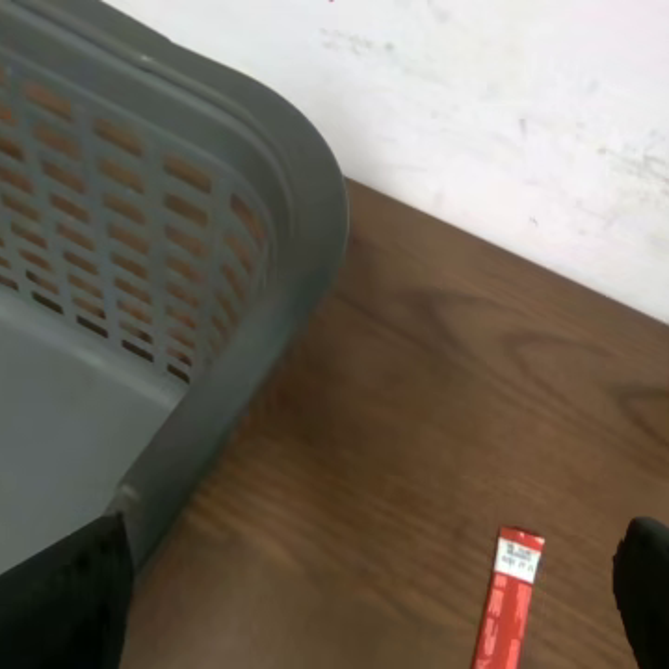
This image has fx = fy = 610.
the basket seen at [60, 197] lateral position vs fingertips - left by 168 millimetres
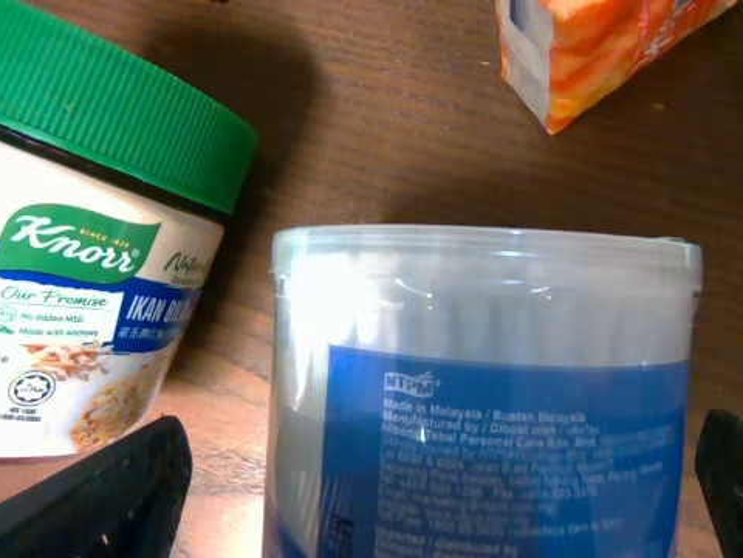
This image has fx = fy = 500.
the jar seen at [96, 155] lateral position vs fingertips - left by 64 millimetres
